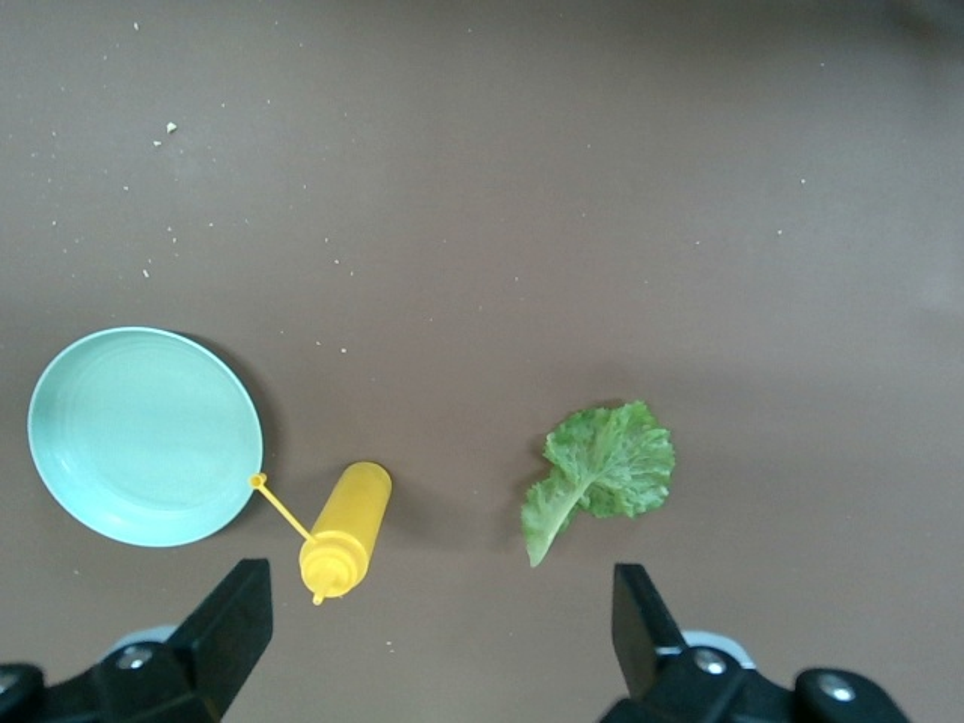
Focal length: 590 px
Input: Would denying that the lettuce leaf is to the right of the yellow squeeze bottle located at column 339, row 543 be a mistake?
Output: yes
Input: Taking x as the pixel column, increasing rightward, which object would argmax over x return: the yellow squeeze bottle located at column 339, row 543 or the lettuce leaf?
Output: the lettuce leaf
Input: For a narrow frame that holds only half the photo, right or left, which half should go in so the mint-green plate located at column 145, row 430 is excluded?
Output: right
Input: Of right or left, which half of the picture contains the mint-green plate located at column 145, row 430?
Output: left
